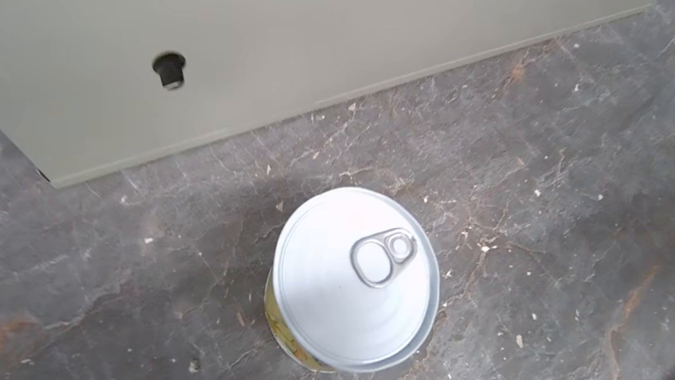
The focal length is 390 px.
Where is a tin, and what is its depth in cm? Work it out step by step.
Position in the image: (353, 283)
Opposite edges: (332, 371), (378, 193)
Size in pixels = sqrt((378 - 332)**2 + (371 - 193)**2) = 184 px
True size ~ 7.6 cm
Distance from the camera = focal length * true size / size in pixels = 390 * 7.6 / 184 = 16.1 cm
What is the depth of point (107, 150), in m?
0.21
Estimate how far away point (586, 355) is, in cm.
24.2
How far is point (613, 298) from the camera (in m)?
0.26
